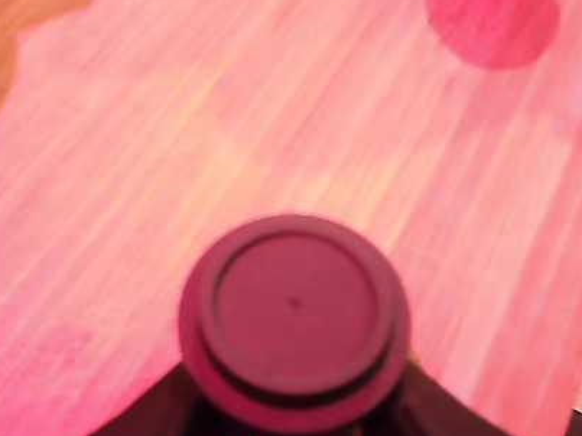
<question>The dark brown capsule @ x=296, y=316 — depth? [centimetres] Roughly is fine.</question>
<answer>10</answer>
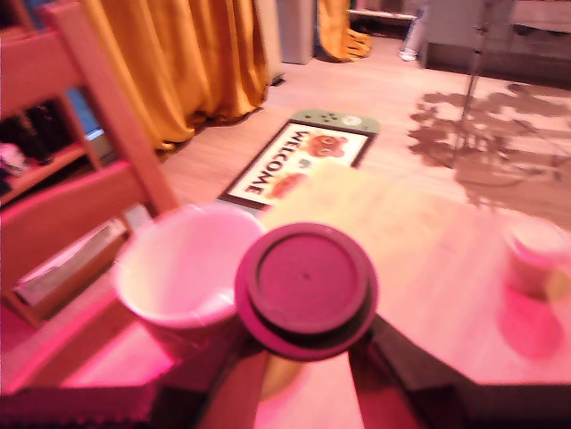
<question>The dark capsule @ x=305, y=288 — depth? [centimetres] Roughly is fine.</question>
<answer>10</answer>
